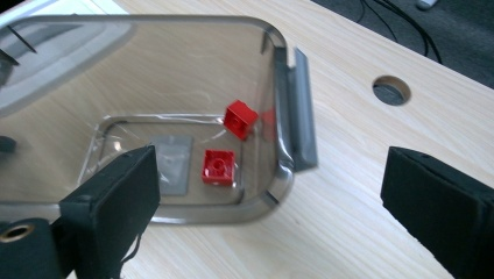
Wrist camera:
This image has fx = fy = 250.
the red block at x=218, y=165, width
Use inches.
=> 1.3 inches.
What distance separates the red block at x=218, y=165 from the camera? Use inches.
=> 10.6 inches.
